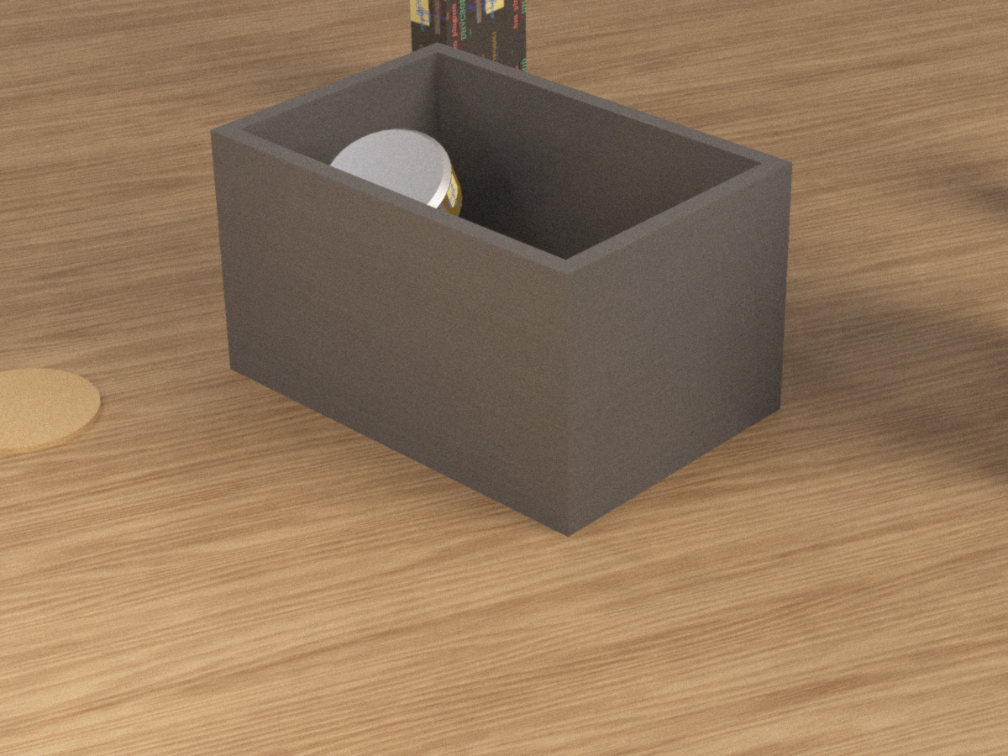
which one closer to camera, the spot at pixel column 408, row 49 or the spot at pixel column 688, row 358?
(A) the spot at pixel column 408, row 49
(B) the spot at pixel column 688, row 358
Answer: (B)
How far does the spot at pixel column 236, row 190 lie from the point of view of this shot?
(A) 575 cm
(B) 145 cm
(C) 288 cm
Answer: (B)
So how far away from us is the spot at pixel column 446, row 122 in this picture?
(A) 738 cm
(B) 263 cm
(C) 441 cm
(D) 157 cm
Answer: (D)
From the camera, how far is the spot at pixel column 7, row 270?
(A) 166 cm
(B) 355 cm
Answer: (A)
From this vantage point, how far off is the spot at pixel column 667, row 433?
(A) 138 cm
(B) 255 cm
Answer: (A)
